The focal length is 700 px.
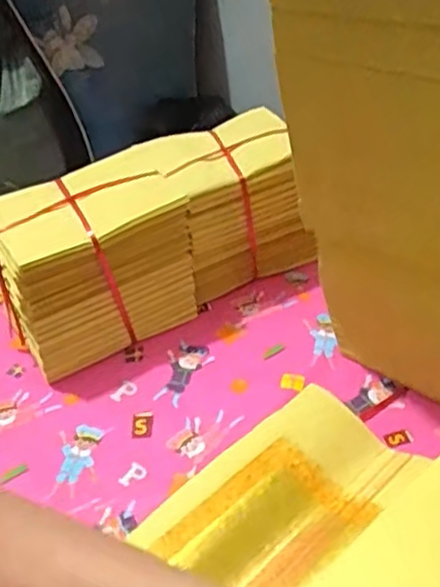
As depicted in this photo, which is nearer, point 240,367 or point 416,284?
point 416,284

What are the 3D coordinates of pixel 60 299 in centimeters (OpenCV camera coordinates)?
(-13.9, 0.5, 61.1)

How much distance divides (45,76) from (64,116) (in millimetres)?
81

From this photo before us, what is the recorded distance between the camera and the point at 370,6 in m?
0.392

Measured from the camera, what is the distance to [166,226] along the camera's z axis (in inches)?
24.59

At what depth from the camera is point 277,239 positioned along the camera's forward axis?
2.363ft

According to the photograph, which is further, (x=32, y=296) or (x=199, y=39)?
(x=199, y=39)

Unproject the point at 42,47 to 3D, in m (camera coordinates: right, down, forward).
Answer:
(-0.304, -0.422, 1.203)

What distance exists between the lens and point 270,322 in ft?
2.271

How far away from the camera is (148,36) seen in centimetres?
131.7

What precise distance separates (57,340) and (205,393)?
0.141 metres

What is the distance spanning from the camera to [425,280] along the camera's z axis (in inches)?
19.92

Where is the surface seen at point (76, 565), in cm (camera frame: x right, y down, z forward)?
(-4.7, 8.9, 23.0)

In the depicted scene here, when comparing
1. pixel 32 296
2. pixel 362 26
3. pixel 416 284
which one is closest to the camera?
pixel 362 26

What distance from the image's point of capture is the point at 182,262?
2.170 ft

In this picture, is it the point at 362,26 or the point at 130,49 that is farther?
the point at 130,49

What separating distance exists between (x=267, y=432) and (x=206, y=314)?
23.0 cm

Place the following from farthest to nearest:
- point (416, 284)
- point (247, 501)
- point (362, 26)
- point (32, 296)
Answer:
point (32, 296) > point (416, 284) > point (247, 501) > point (362, 26)

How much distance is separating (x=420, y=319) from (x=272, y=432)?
14.3 centimetres

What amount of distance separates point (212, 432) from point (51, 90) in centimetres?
96.1

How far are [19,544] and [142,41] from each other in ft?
4.004

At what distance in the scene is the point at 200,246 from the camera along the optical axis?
67.0cm

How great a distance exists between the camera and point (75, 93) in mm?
1293
